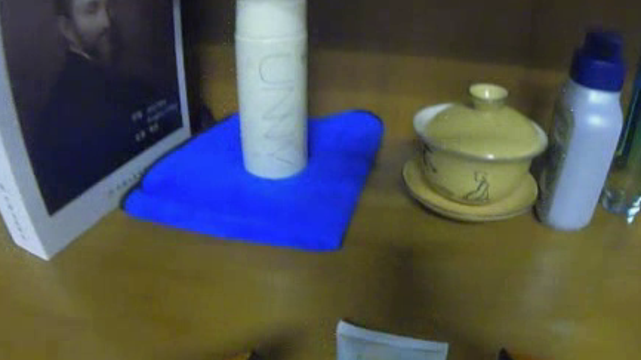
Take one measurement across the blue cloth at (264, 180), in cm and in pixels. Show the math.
Real size: about 14.2 cm
Opposite edges: (142, 180), (364, 180)
Apparent size = 364 - 142 = 222 px
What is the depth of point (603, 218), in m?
0.306
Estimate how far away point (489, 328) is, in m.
0.213
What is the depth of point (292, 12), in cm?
26.6
